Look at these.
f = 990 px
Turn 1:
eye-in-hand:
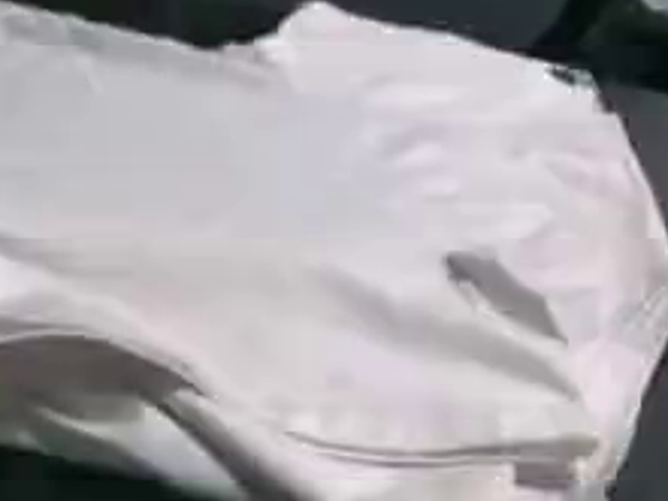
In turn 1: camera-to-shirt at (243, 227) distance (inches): 15
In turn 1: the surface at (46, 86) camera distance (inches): 19
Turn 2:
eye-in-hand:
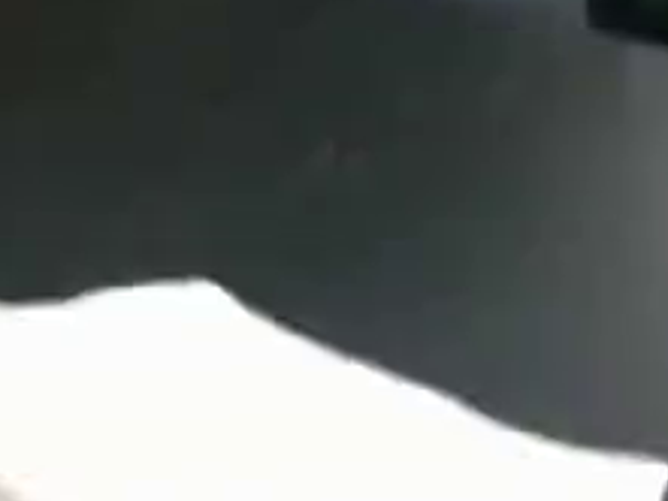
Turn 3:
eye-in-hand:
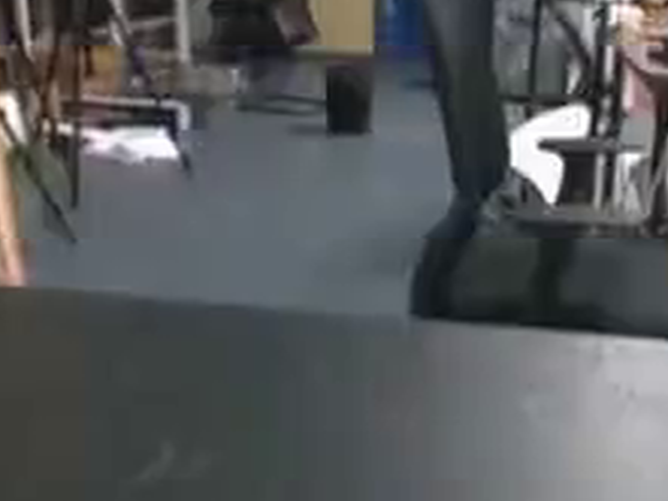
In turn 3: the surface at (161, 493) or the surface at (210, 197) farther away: surface at (210, 197)
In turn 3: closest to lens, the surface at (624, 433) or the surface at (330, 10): surface at (624, 433)
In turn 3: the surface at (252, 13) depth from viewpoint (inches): 268
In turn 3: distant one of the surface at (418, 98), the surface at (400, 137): surface at (418, 98)
